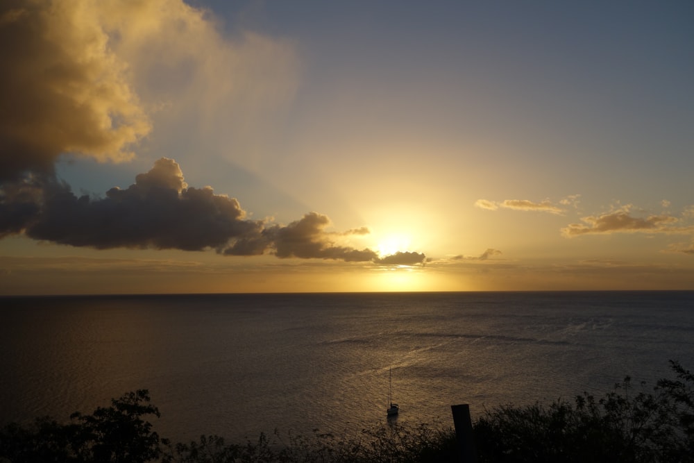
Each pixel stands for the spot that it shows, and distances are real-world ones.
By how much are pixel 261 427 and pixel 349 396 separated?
15757 mm

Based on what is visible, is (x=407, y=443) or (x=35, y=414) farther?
(x=35, y=414)

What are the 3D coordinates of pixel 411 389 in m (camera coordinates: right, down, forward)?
(8.70, 21.45, 61.66)

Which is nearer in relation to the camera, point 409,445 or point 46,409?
point 409,445

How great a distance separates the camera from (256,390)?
6106 cm

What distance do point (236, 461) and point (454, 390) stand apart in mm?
33171

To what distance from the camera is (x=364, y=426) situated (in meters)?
46.4

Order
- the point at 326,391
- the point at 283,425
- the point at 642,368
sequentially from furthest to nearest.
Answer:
the point at 642,368 → the point at 326,391 → the point at 283,425

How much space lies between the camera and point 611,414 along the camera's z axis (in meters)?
25.0

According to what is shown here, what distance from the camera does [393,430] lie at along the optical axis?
4462cm

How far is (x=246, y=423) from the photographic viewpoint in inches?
1873

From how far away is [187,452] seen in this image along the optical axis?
130 feet

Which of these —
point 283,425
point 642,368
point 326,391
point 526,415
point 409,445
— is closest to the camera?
point 526,415

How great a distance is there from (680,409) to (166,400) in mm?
57772

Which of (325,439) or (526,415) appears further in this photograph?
(325,439)

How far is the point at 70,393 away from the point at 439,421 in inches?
1878

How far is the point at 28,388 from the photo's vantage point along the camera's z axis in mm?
62312

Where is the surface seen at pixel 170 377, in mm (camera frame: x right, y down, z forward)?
(-27162, 22519, 69938)

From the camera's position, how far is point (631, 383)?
2398 inches

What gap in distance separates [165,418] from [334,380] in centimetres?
2532

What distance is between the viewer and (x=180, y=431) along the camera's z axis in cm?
4509

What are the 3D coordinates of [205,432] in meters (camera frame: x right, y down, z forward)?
(-13.99, 19.78, 44.84)

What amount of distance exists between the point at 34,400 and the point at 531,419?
5958cm
